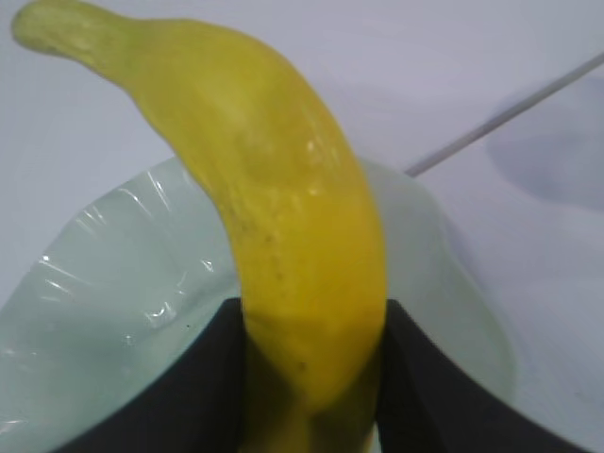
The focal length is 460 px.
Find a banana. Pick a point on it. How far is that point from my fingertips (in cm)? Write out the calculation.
Where the fingertips would meet: at (311, 332), depth ≈ 12.0 cm
Banana: at (250, 129), depth ≈ 9.1 cm
Ahead = object depth - fingertip depth = 9.1 - 12.0 = -2.9 cm
Right of the fingertips ≈ -1.3 cm
Down from the fingertips ≈ -4.8 cm
Straight-line distance = √(ahead² + right² + down²) = √((-2.9)² + (-1.3)² + (-4.8)²) = 5.8 cm
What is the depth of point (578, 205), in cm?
22.6
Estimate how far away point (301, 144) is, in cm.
9.2
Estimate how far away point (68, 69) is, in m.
0.413
